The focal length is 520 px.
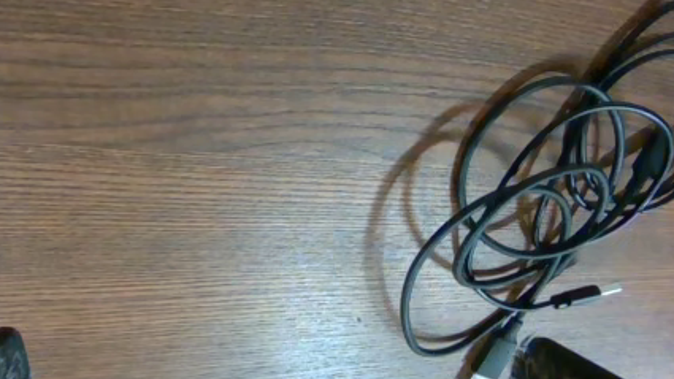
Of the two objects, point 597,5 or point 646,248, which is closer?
point 597,5

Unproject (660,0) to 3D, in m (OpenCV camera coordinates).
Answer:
(0.146, -0.086, 0.246)

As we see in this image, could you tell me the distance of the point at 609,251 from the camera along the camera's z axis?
30.6 cm

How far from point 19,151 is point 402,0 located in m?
0.143

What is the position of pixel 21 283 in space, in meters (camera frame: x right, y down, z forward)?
(-0.112, 0.033, 0.172)

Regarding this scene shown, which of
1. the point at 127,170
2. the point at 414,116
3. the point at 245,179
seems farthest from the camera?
the point at 414,116

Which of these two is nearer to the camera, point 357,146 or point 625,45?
point 357,146

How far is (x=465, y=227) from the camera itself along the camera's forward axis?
0.827 feet

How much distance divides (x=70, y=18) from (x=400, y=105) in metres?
0.124

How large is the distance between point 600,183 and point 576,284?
0.238 ft

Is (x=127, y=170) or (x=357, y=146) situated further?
(x=357, y=146)

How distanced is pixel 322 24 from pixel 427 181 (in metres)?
0.086

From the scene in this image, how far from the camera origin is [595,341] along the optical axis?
0.339 metres

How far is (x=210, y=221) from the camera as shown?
0.638 feet

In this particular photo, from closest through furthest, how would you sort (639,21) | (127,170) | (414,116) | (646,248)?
(127,170), (414,116), (639,21), (646,248)

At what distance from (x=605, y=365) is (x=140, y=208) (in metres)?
0.320

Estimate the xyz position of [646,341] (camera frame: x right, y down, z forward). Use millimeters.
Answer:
(203, 101, 363)

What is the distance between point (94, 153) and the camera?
6.53 inches

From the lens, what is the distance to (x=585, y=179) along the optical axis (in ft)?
0.882

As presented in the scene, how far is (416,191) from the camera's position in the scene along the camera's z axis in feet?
0.757

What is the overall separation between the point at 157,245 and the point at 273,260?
49mm

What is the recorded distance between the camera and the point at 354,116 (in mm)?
203

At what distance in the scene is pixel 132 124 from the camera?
168mm
